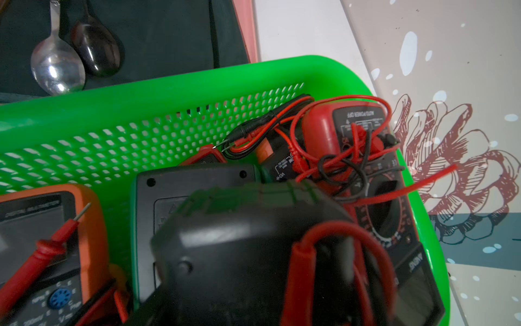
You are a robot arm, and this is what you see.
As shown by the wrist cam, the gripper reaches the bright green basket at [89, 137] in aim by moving up.
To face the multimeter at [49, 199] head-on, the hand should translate 5.3 in to the left and 0.6 in up.
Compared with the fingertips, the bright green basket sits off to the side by 4.2 in to the left.
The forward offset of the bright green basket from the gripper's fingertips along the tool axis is 1.6 in.
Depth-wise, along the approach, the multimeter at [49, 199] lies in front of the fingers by 1.1 in.
